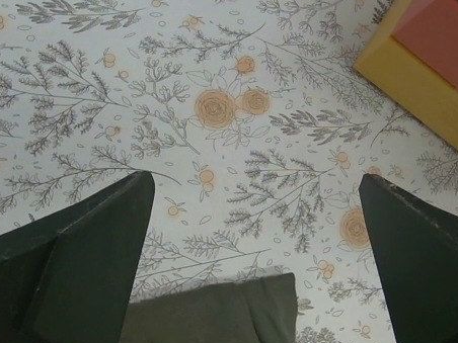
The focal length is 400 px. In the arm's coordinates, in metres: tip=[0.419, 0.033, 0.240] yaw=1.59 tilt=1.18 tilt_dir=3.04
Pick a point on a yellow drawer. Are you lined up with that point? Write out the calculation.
Yellow drawer: at (385, 63)
Spot straight below the gripper: (193, 220)
Gap right in the image ≈ 0.170 m
Gap up in the image ≈ 0.148 m
Image right, in the arm's axes = (cos(yaw), sin(yaw)) = (cos(1.59), sin(1.59)) = (-0.019, 1.000)
Image up, in the arm's axes = (-sin(yaw), cos(yaw)) = (-1.000, -0.019)
Move = gap right · image right + gap up · image up = 0.170 · (-0.019, 1.000) + 0.148 · (-1.000, -0.019) = (-0.151, 0.167) m
Goal = tip + move = (0.419, 0.033) + (-0.151, 0.167) = (0.268, 0.200) m
Length of the move = √((-0.151)² + 0.167²) = 0.225 m
Lined up (within 0.02 m)? 0.225 ≥ 0.02, so no
